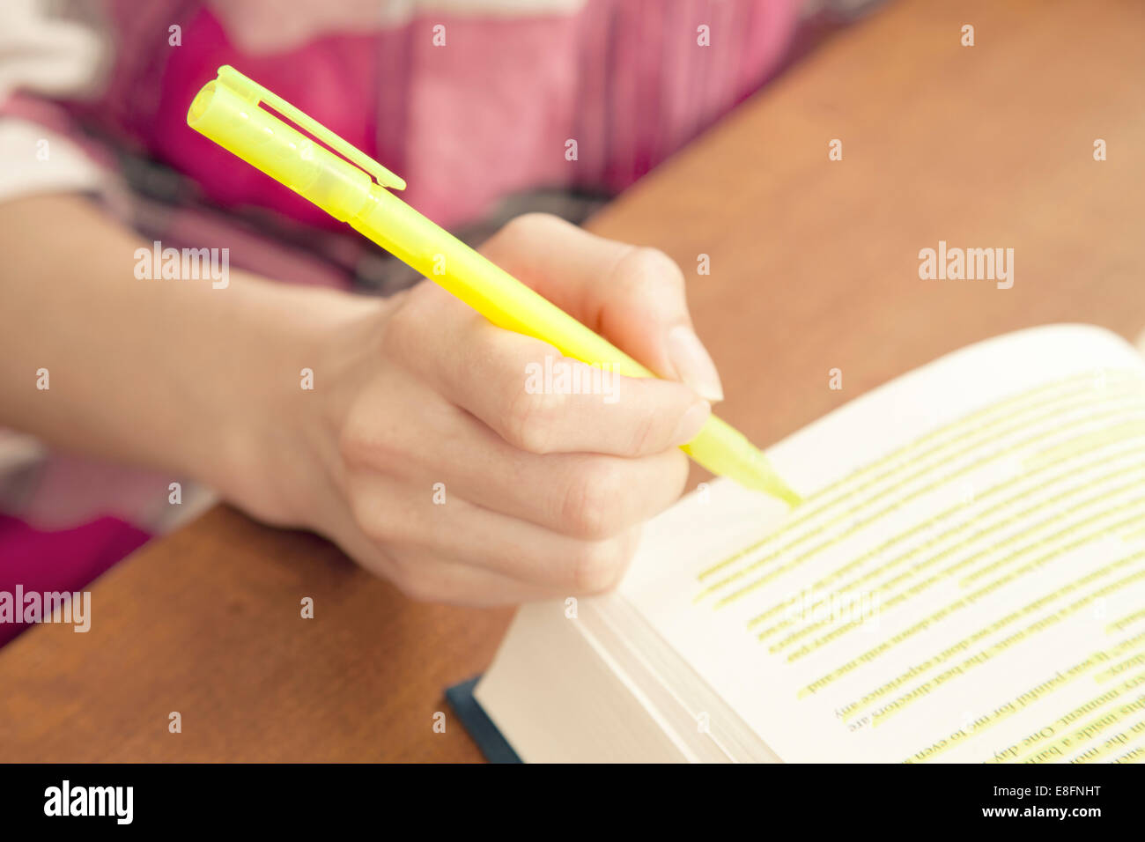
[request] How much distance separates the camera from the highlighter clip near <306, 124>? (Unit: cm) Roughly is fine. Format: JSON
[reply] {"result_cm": 25}
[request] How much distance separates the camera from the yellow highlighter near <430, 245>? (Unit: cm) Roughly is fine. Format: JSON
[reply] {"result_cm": 26}
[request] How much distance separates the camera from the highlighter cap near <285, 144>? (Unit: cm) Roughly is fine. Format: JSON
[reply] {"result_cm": 24}
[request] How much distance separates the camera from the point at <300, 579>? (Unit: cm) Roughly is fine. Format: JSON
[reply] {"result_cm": 35}
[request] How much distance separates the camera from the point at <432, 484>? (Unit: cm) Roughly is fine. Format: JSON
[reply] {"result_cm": 31}
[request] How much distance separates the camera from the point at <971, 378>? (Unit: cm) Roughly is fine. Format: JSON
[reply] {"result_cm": 34}
